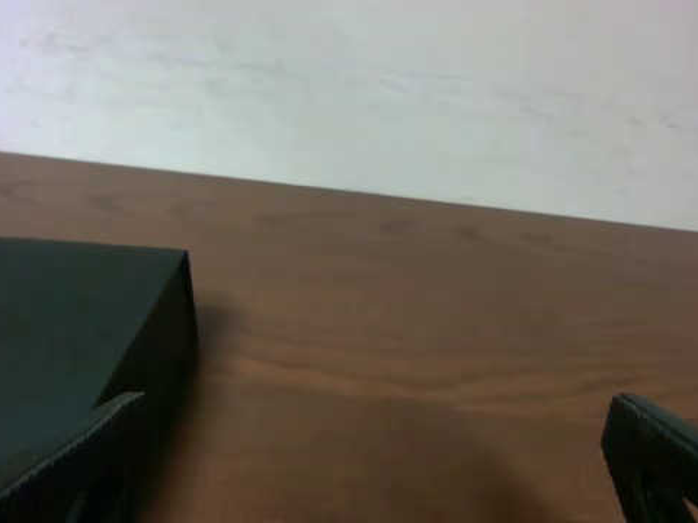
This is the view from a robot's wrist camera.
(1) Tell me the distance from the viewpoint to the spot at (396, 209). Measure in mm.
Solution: approximately 585 mm
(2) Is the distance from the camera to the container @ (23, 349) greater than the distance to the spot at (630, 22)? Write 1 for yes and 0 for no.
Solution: 0
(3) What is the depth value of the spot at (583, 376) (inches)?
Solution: approximately 13.9 in
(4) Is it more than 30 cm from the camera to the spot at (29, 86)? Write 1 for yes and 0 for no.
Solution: 1
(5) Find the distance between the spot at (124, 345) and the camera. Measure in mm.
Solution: approximately 235 mm
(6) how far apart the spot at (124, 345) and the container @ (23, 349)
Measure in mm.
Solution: approximately 44 mm
